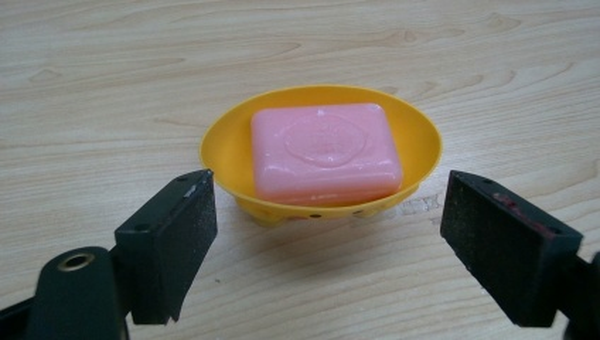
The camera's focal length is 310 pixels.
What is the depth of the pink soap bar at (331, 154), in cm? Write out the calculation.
Physical span ≈ 7.3 cm
Opposite edges: (254, 159), (395, 151)
Apparent span = √((395 - 254)² + (159 - 151)²) = 141 px
Distance from the camera = focal length × physical span / apparent span = 310 × 7.3 / 141 = 16.0 cm
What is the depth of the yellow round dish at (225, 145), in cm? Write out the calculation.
Physical span ≈ 12.6 cm
Opposite edges: (203, 165), (440, 140)
Apparent span = √((440 - 203)² + (165 - 140)²) = 238 px
Distance from the camera = focal length × physical span / apparent span = 310 × 12.6 / 238 = 16.4 cm
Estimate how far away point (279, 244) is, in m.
0.190
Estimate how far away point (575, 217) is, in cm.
21.5
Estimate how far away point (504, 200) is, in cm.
7.7
